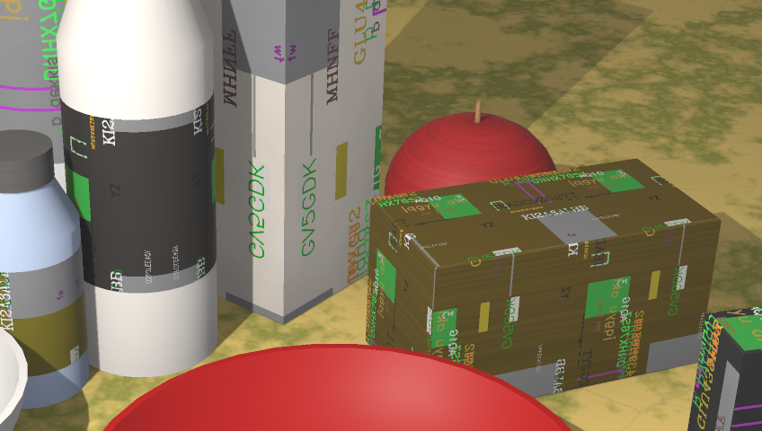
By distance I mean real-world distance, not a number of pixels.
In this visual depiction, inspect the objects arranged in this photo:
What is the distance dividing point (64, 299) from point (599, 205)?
220 mm

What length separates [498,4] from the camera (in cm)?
104.9

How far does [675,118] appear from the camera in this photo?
0.861 meters

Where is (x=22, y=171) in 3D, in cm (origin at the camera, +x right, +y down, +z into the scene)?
(-13.3, -1.6, 52.7)

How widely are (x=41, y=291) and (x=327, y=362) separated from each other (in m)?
0.112

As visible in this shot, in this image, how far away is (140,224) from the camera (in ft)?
1.819

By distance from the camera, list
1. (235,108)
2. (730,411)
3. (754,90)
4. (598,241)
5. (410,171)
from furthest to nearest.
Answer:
(754,90) → (410,171) → (235,108) → (598,241) → (730,411)

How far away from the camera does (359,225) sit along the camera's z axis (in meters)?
0.653

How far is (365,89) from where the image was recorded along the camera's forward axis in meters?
0.623

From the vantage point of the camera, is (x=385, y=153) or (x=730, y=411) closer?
(x=730, y=411)

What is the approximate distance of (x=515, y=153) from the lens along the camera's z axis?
0.633m

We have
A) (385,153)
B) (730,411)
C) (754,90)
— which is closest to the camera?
(730,411)

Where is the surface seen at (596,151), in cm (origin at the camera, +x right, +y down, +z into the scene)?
(12.3, -3.7, 81.2)

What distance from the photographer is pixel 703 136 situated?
2.749 ft

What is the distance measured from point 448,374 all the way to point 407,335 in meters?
0.041

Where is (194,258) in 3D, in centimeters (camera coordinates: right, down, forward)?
(-7.5, 1.7, 57.4)

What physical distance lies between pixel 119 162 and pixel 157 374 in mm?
97

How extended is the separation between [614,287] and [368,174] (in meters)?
0.132

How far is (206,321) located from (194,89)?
10.6cm

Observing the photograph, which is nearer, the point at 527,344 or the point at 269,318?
the point at 527,344

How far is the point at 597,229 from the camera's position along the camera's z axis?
0.567 metres

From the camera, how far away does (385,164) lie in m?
0.785
